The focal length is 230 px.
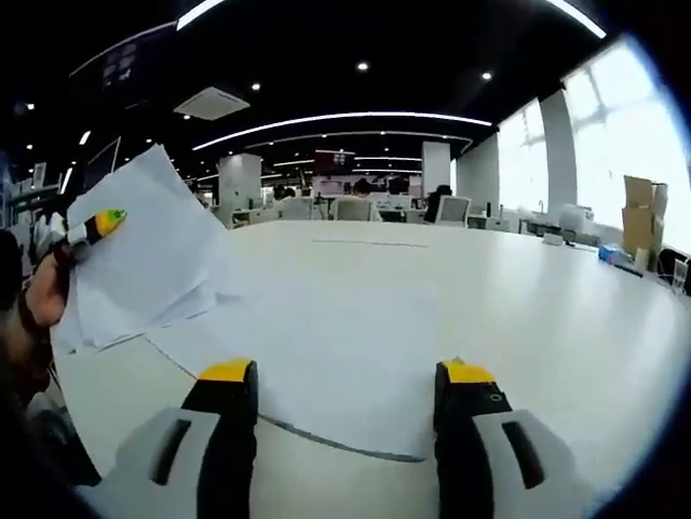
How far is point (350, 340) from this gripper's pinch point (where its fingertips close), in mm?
36

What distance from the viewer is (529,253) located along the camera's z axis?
1.562 feet

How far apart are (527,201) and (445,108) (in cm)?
221.5

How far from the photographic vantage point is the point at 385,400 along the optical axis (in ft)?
0.341

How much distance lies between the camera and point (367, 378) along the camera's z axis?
0.121m

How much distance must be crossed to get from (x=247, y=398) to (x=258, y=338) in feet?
0.274

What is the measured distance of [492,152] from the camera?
364.6cm

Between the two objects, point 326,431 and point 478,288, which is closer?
point 326,431

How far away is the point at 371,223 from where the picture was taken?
103.0 centimetres

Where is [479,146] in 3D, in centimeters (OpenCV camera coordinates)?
(321.7, -279.3, 424.7)

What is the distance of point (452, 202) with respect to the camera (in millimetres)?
2267

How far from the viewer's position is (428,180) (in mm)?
5149

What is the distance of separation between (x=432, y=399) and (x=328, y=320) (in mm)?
112

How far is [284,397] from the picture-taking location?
0.104 meters

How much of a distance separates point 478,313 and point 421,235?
1.745 feet

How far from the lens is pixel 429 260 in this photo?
0.399 metres

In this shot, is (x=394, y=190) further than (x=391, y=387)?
Yes

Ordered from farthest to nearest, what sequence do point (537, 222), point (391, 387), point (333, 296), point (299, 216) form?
point (299, 216), point (537, 222), point (333, 296), point (391, 387)

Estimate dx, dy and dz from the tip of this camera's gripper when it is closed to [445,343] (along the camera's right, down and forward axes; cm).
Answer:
(6.4, 0.5, 2.5)

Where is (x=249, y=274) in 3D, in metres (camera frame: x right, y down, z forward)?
(-0.139, 0.016, 0.310)

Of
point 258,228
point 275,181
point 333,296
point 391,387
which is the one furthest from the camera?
point 275,181

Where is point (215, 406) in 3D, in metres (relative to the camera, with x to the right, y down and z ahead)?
(-0.049, 0.054, 0.063)

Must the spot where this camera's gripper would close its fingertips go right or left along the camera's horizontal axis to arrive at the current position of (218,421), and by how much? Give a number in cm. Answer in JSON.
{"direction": "left", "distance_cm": 5.6}

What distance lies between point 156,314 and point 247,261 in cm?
22.8

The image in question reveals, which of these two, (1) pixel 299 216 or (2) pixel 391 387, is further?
(1) pixel 299 216

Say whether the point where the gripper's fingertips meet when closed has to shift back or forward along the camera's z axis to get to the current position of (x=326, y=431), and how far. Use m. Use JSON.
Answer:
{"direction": "back", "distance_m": 0.043}

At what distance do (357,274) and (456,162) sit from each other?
7.427 meters
